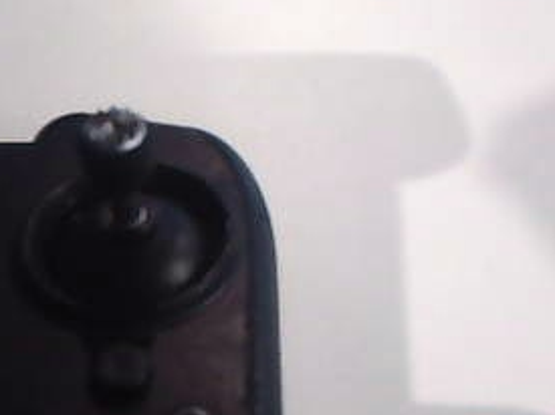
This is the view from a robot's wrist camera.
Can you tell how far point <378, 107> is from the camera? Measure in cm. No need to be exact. 20 cm
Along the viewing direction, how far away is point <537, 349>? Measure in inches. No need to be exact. 7 in
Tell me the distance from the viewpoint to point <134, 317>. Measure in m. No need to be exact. 0.12 m
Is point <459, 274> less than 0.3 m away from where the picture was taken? yes
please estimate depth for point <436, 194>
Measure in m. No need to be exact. 0.19 m
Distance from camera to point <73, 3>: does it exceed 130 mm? yes
